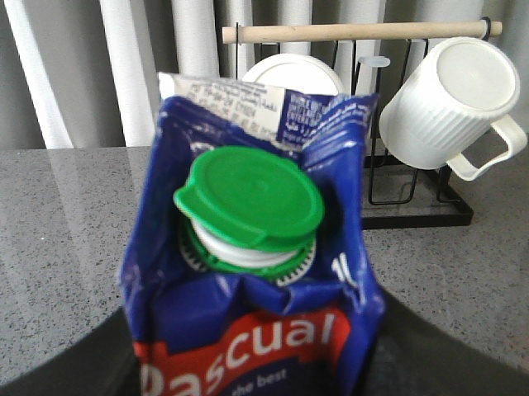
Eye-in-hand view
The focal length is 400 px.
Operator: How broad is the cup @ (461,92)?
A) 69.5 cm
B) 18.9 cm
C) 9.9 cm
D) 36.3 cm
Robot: C
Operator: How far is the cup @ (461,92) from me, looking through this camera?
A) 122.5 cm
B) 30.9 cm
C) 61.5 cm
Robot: B
